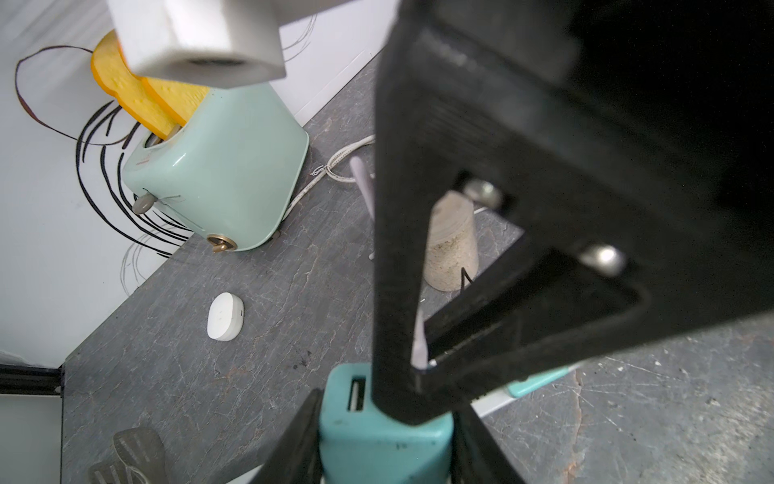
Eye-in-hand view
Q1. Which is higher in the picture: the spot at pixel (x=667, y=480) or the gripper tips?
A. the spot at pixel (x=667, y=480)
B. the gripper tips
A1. B

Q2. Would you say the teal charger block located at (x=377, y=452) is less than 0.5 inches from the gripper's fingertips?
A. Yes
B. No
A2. B

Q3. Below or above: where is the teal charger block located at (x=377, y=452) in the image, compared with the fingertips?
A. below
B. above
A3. A

